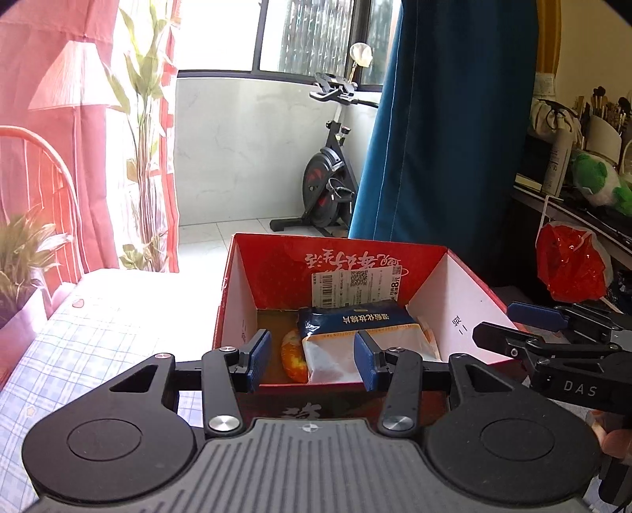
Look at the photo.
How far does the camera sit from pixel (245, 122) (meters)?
Around 1.773 m.
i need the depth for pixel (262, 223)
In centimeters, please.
Roughly 207.3 cm from the viewpoint.
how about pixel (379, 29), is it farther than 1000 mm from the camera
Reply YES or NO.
YES
